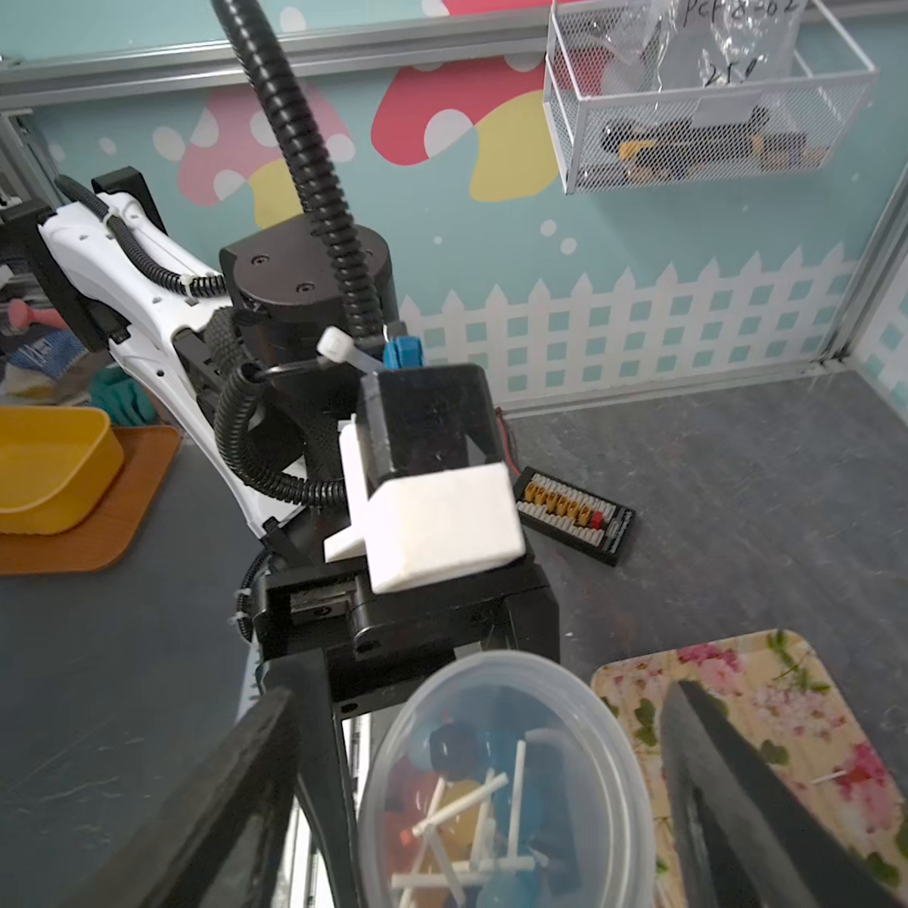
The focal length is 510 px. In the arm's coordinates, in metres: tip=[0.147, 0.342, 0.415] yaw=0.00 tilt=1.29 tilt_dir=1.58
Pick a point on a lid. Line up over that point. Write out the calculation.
Lid: pixel (507, 783)
Spot straight below the gripper: (477, 754)
Error right in the picture ≈ 0.006 m
Error up in the picture ≈ -0.004 m
Picture right, in the arm's axes = (cos(yaw), sin(yaw)) = (cos(0.00), sin(0.00)) = (1.000, 0.000)
Picture up, in the arm's axes = (-sin(yaw), cos(yaw)) = (0.000, 1.000)
Move = error right × picture right + error up × picture up = 0.006 × (1.000, 0.000) + (-0.004) × (0.000, 1.000) = (0.006, -0.004) m
New position = tip + move = (0.147, 0.342) + (0.006, -0.004) = (0.153, 0.338) m
Length of the move = √(0.006² + (-0.004)²) = 0.007 m
Lined up to begin with (within 0.02 m)? 0.007 < 0.02, so yes
